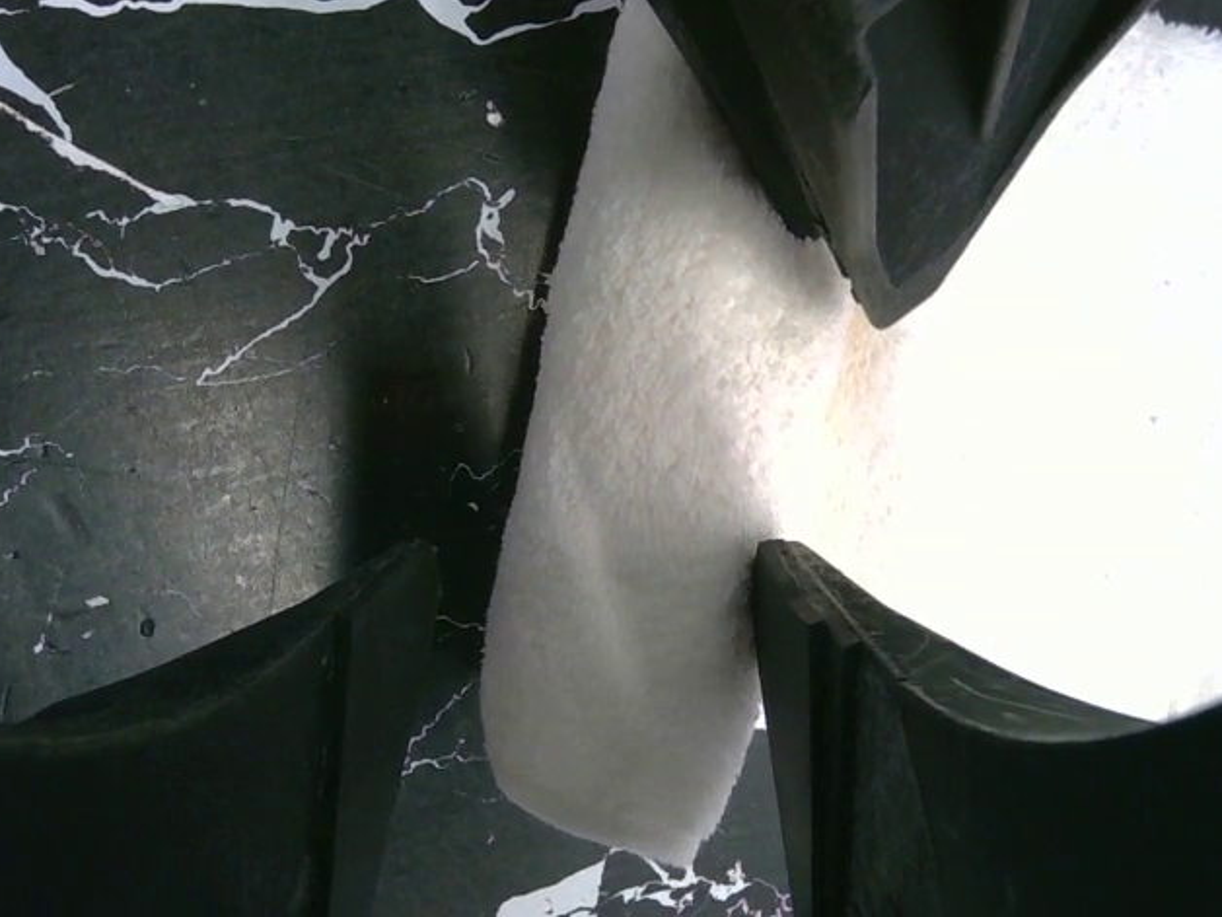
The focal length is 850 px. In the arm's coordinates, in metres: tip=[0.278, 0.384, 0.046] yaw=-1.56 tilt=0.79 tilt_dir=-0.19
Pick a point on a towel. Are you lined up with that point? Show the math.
Towel: pixel (650, 431)
Where the gripper would land if it went straight down: (591, 553)
Offset right in the picture ≈ 0.010 m
Offset up in the picture ≈ 0.022 m
Picture right, in the arm's axes = (cos(yaw), sin(yaw)) = (cos(-1.56), sin(-1.56)) = (0.011, -1.000)
Picture up, in the arm's axes = (-sin(yaw), cos(yaw)) = (1.000, 0.011)
Move = offset right × picture right + offset up × picture up = 0.010 × (0.011, -1.000) + 0.022 × (1.000, 0.011) = (0.022, -0.010) m
New position = tip + move = (0.278, 0.384) + (0.022, -0.010) = (0.300, 0.374) m
Length of the move = √(0.022² + (-0.010)²) = 0.024 m
Lined up (within 0.02 m)? 0.024 ≥ 0.02, so no
